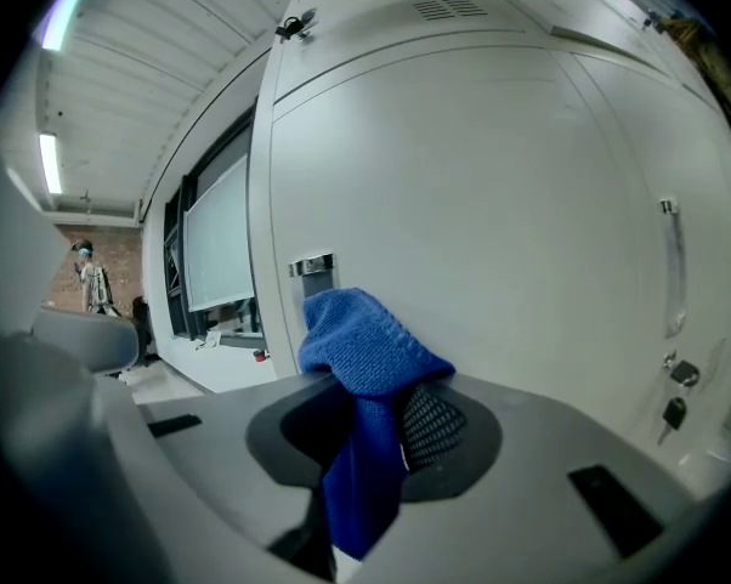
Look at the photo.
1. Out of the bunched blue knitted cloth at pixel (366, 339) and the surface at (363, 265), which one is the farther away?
the surface at (363, 265)
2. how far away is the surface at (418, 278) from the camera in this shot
around 10.3 cm
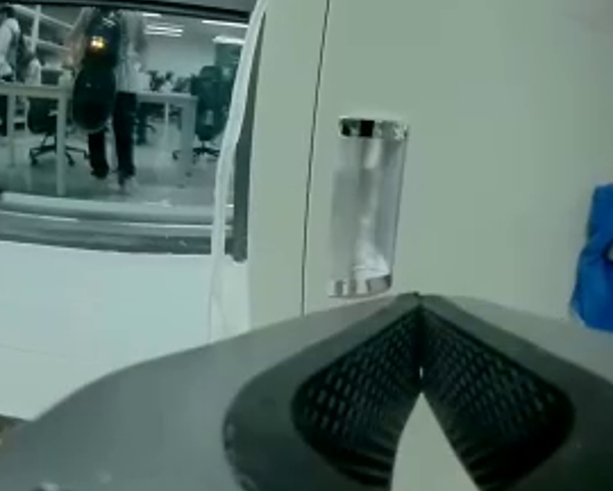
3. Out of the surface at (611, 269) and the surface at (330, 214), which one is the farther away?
the surface at (611, 269)
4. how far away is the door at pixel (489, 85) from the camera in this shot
around 17.9 cm
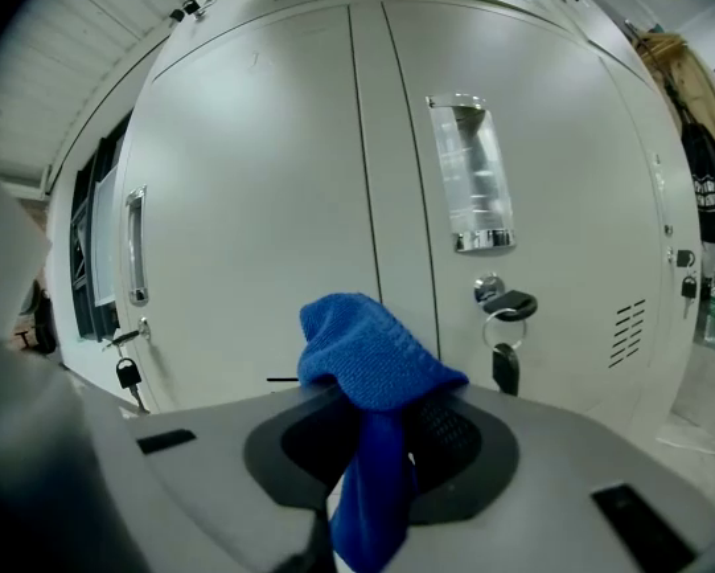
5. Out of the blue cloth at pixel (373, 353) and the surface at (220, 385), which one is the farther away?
the surface at (220, 385)
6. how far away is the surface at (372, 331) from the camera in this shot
around 8.8 cm
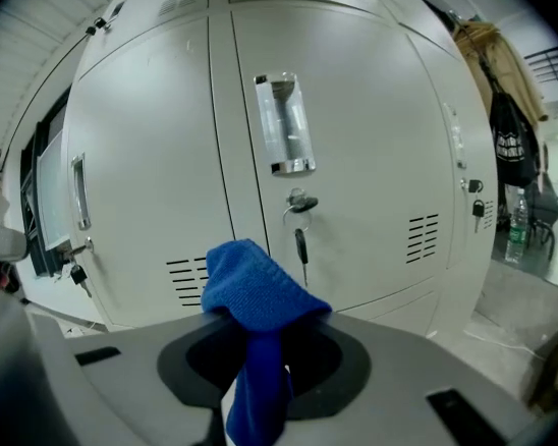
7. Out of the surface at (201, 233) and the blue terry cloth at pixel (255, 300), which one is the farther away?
the surface at (201, 233)
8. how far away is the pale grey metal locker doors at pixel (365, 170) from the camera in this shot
around 15.1 cm
